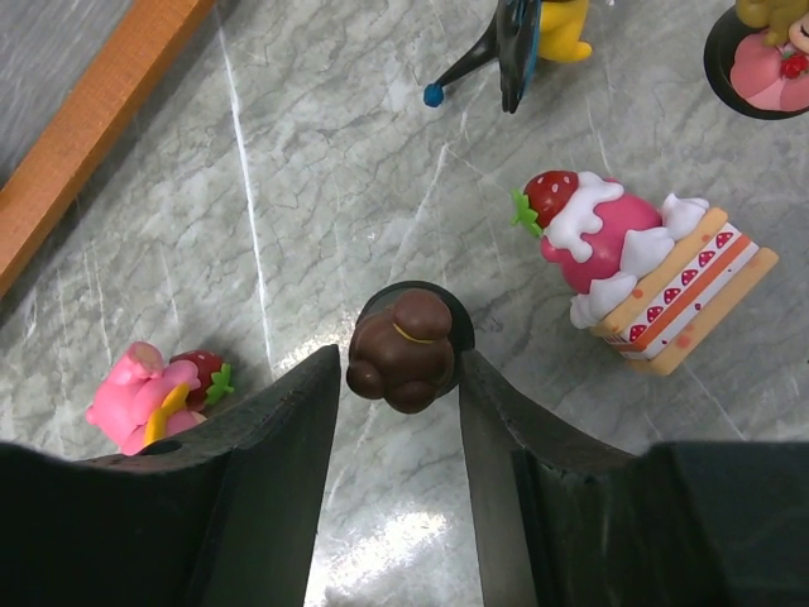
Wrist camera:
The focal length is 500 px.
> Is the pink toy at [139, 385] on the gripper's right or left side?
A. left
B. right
A
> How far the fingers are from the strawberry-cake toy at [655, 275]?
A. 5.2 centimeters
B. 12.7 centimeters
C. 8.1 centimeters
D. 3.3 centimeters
C
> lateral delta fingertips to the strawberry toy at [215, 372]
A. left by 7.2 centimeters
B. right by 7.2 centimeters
A
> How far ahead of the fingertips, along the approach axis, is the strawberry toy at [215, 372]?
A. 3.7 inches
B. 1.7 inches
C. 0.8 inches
C
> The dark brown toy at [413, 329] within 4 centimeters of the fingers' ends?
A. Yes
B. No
A
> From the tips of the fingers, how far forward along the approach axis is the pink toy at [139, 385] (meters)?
0.006 meters
